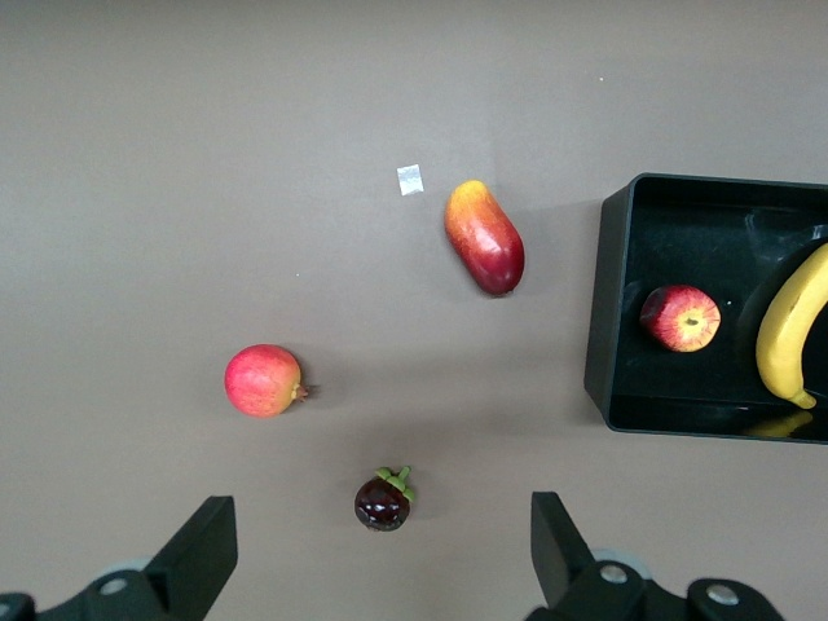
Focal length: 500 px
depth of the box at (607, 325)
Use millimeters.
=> about 487 mm
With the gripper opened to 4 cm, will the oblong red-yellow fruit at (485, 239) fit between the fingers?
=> no
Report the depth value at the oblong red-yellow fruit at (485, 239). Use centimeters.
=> about 49.5 cm
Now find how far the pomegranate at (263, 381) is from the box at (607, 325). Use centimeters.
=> about 34.6 cm
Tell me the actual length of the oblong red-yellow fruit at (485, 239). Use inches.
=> about 4.5 in
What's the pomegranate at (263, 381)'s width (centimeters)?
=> about 7.9 cm
